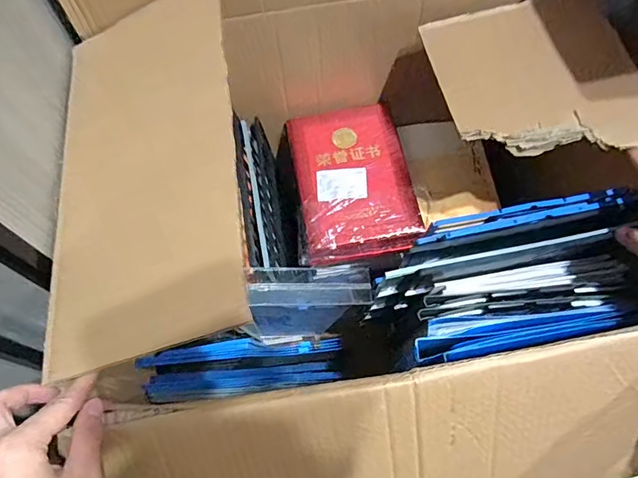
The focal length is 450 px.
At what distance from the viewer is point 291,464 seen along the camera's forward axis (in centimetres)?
37.6

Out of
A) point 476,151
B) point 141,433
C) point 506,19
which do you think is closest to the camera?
point 141,433

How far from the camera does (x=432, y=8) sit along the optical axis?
59.4 centimetres

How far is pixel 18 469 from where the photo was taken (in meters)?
0.282

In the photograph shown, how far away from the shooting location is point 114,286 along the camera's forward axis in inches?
17.00

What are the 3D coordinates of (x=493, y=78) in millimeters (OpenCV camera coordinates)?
(217, -197, 574)

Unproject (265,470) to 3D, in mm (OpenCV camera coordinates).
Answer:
(-46, 199, 376)

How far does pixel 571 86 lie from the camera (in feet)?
1.654

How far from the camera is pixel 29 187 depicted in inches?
16.62

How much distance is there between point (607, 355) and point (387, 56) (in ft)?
1.571

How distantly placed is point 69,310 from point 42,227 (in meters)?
0.090

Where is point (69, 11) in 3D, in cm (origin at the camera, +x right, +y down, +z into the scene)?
(-27.3, -24.8, 51.7)

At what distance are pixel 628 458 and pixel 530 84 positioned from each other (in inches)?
16.36

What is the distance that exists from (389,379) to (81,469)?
0.757 ft

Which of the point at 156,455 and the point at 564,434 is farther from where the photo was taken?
the point at 564,434

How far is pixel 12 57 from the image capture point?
0.439 metres

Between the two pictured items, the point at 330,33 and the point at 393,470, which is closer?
the point at 393,470

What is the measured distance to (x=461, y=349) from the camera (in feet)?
1.478

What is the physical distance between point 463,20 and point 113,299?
51.0cm

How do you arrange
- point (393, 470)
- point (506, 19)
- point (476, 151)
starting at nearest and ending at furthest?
1. point (393, 470)
2. point (506, 19)
3. point (476, 151)

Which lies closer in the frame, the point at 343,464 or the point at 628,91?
the point at 343,464

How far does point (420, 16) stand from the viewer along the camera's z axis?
601mm

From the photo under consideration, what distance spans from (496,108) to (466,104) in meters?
0.040
